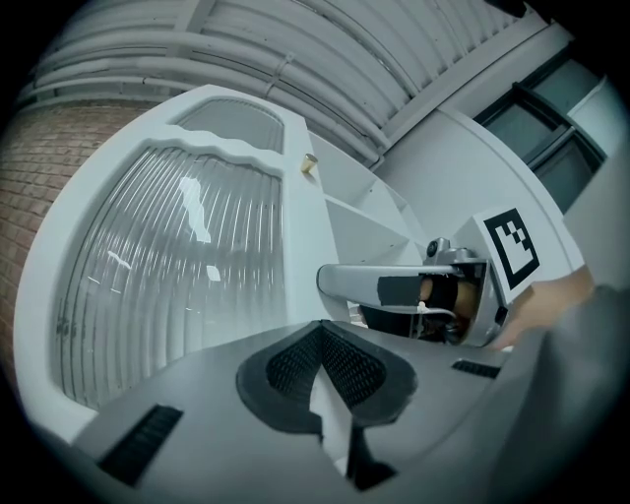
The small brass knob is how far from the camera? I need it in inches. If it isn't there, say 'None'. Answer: Close to 7.3 inches.
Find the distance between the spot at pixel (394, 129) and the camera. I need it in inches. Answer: I'd say 41.1 inches.
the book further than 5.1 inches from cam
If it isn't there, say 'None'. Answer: None
